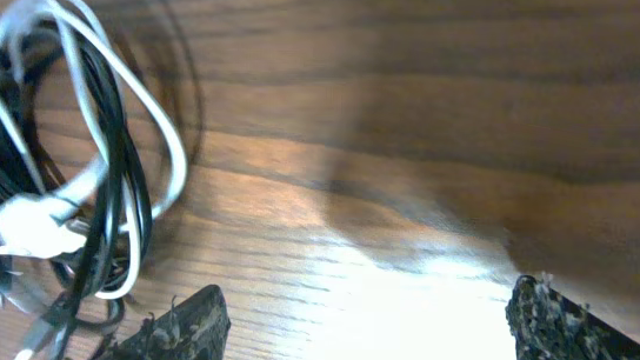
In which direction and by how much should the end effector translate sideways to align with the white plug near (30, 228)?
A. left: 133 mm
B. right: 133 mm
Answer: A.
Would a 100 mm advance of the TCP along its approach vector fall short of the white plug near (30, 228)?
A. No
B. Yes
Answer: A.
